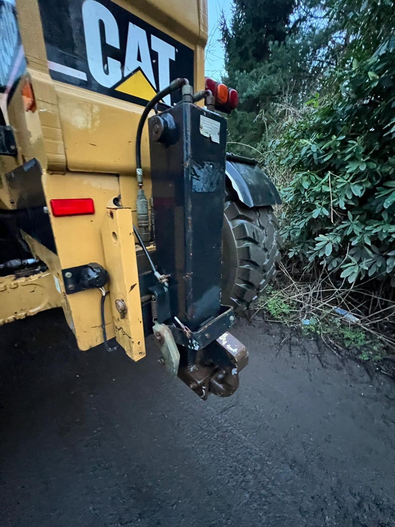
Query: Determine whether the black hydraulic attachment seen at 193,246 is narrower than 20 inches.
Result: yes
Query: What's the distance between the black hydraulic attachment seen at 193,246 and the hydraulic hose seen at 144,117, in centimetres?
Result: 42.7 centimetres or so.
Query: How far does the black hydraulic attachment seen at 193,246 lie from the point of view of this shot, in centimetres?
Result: It's about 92.0 centimetres away.
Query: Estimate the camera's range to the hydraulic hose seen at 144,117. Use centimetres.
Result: About 92.8 centimetres.
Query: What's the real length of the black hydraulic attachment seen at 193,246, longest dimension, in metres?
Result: Looks like 0.994 metres.
